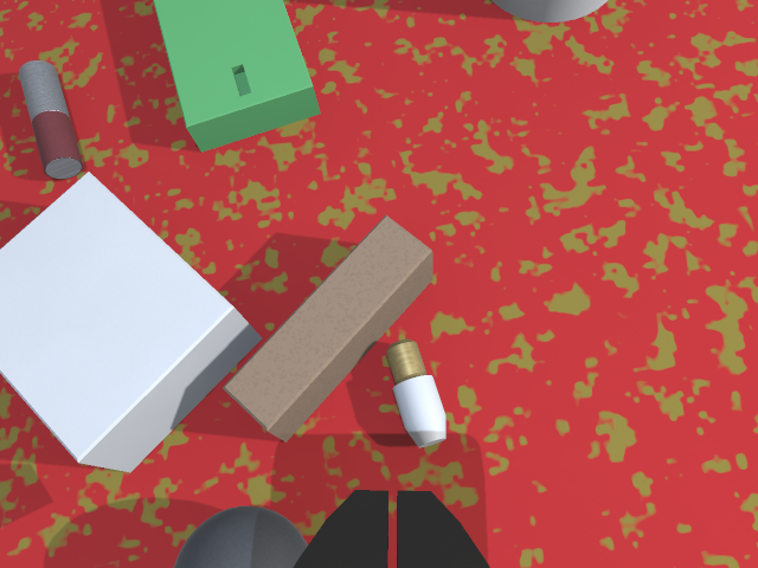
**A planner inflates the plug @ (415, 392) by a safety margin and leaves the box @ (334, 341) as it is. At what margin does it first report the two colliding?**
0.6 centimeters

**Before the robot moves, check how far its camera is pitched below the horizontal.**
69°

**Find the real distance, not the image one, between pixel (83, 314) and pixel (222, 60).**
11.3 centimeters

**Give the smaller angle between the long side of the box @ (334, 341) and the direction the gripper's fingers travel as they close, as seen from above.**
49°

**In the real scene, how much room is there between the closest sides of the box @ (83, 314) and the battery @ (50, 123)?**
3.0 centimeters

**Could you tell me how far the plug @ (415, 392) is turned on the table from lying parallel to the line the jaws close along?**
72°

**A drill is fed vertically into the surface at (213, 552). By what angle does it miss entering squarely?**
25°

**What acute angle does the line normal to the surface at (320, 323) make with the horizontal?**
90°

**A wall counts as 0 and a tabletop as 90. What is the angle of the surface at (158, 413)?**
0°

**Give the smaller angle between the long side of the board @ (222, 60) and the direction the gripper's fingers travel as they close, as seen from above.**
71°

